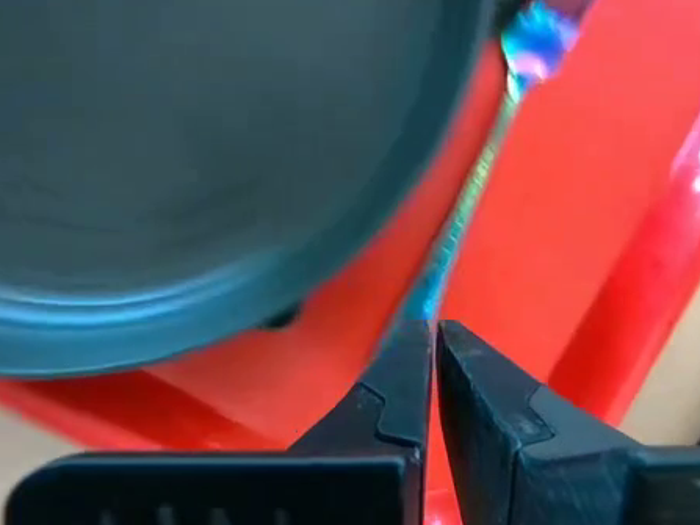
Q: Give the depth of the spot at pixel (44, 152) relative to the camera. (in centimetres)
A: 17.8cm
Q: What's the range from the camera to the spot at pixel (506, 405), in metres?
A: 0.067m
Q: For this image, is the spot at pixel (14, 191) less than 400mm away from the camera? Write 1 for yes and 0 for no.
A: 1
